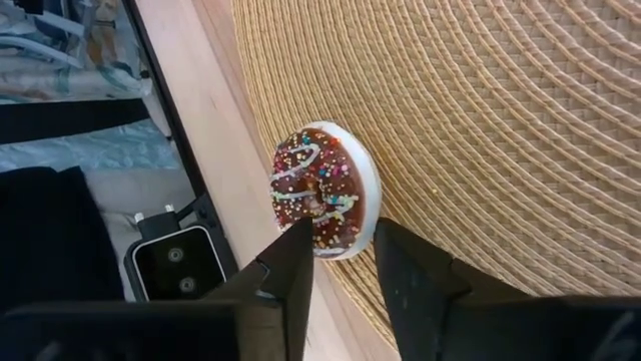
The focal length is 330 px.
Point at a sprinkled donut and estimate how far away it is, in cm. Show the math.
Position in the image: (323, 191)
Edges: (321, 121), (330, 259)
Span in the image = sqrt((330 - 321)^2 + (259 - 121)^2) = 138 px
True span ≈ 4.7 cm
Distance from the camera = focal length * true span / span in the image = 330 * 4.7 / 138 = 11.2 cm
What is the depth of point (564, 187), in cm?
7.7
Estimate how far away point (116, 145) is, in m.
1.930
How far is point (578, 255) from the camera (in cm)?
7.8
